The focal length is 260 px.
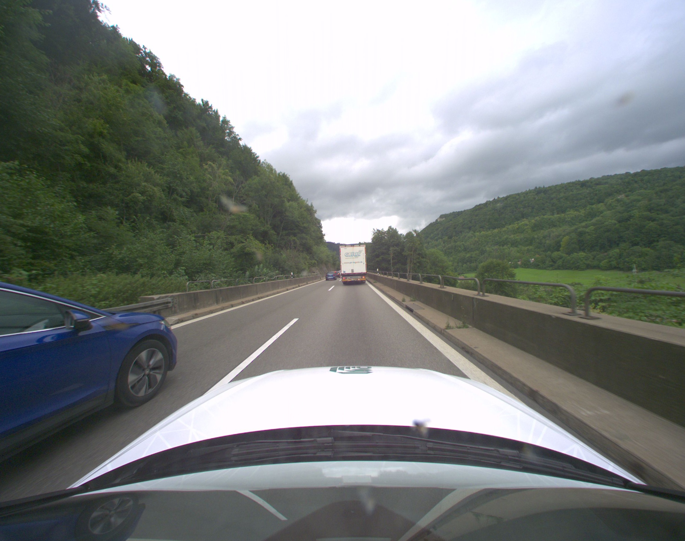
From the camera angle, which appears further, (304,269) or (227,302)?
(304,269)

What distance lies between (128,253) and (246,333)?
9.42m

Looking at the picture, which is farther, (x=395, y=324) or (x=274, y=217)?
(x=274, y=217)

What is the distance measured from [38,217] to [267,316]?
8.00 meters

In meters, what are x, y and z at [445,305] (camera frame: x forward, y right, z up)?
(7.56, 2.89, -1.07)

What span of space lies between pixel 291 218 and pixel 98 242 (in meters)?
40.8

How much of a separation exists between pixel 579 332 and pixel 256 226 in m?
44.4

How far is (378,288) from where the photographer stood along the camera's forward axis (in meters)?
20.2

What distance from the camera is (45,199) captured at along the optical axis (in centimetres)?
970

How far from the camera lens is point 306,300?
1351 cm

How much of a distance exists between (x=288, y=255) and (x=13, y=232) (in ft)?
113

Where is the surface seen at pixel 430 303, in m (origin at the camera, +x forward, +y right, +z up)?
(8.96, 2.92, -1.19)

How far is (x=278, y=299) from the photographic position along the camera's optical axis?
14.3m

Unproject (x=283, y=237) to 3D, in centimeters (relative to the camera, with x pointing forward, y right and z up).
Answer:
(5239, -1300, 643)

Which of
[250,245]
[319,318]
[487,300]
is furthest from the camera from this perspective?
[250,245]

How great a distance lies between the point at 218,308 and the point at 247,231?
3089 centimetres

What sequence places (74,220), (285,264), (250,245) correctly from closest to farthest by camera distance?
1. (74,220)
2. (250,245)
3. (285,264)

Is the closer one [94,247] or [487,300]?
[487,300]

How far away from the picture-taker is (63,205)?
9244mm

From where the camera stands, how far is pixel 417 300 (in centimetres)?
1063

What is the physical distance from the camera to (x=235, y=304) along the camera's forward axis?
12.0 meters

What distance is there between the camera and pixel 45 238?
8262 millimetres

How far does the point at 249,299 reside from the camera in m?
13.6
